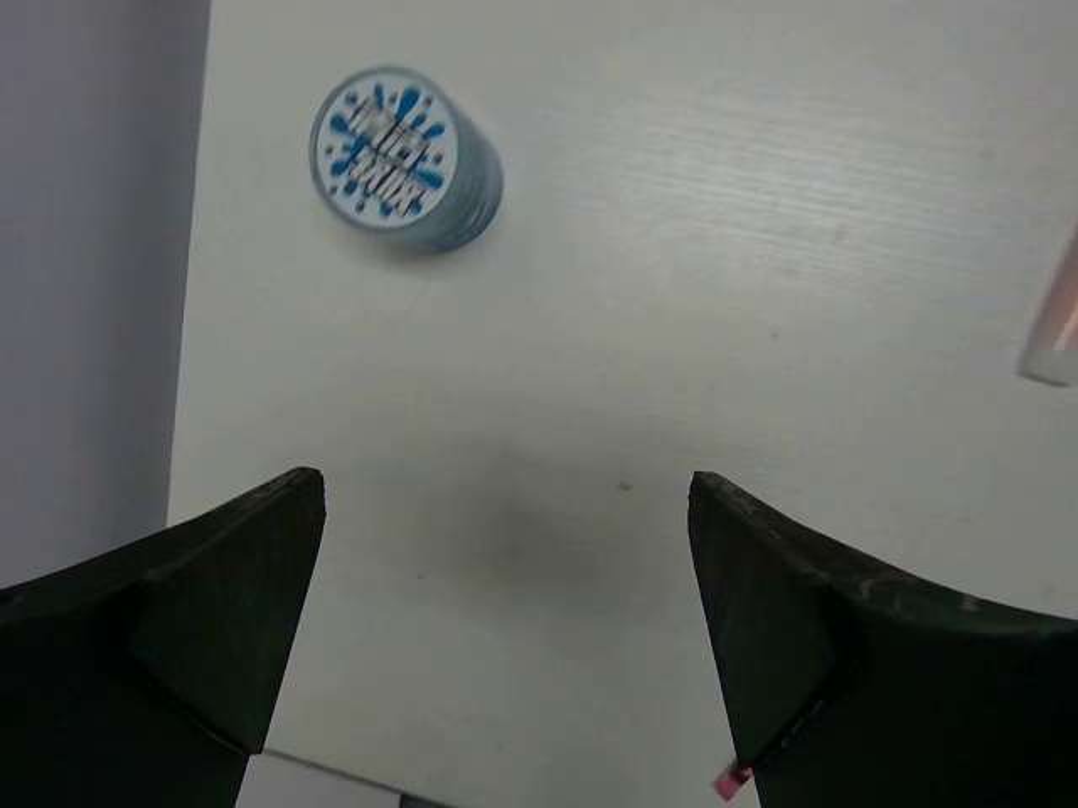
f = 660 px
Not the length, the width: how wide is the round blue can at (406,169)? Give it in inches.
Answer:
approx. 3.3 inches
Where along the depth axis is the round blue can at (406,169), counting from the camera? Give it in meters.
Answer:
approx. 0.256 meters
